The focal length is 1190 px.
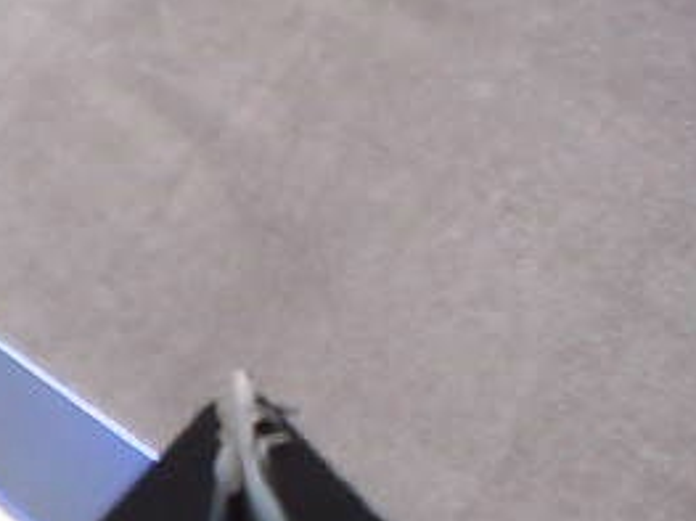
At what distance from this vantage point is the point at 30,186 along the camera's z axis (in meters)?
0.434

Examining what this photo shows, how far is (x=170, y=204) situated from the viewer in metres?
0.416

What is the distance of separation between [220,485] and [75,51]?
0.367 m

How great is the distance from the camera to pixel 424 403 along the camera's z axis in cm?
36.9

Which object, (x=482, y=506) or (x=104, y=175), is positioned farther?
(x=104, y=175)

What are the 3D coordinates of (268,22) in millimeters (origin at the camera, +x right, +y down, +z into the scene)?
(-29, -87, 431)

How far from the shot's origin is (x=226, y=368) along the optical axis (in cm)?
38.9

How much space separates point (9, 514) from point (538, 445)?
0.184 meters

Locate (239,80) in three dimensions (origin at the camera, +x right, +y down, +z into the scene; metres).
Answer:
(-0.039, -0.065, 0.426)

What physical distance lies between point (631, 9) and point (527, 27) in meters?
0.033

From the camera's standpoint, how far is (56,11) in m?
0.458

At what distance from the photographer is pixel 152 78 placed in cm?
43.6

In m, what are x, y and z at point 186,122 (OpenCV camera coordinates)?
(-0.058, -0.050, 0.425)

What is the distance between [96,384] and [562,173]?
168mm

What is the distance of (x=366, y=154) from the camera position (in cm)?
40.2

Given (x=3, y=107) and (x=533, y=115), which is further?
(x=3, y=107)

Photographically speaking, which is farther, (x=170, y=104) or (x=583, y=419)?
(x=170, y=104)

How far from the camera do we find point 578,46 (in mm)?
395

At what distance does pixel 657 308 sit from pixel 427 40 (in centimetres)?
12.0

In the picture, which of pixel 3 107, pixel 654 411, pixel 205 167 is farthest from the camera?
pixel 3 107

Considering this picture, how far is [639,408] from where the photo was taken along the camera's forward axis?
353 mm

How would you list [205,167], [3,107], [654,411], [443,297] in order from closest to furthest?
[654,411] → [443,297] → [205,167] → [3,107]
